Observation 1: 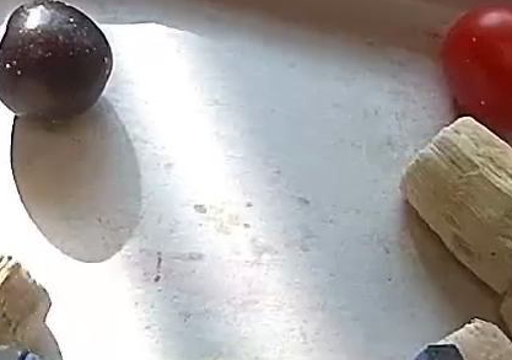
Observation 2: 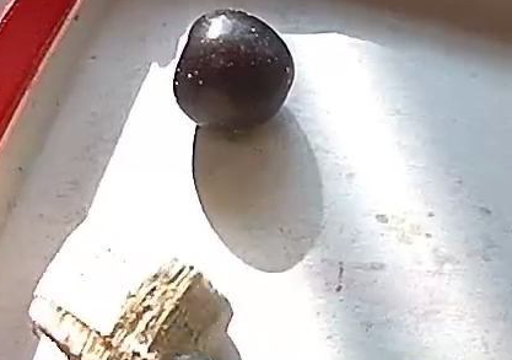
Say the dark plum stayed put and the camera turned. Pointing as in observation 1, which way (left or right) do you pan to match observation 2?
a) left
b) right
a) left

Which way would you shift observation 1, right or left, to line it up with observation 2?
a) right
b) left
a) right

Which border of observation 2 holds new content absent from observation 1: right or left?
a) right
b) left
b) left

